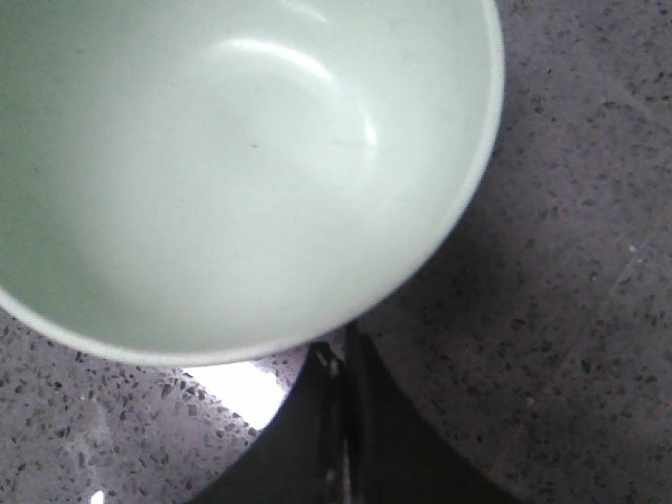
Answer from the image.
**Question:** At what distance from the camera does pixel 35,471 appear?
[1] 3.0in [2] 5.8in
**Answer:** 2

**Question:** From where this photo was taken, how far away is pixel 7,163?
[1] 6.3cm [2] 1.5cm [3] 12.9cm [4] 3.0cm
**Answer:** 3

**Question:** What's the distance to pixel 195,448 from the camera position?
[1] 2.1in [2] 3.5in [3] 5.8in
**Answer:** 3

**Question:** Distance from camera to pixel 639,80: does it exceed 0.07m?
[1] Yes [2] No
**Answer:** 1

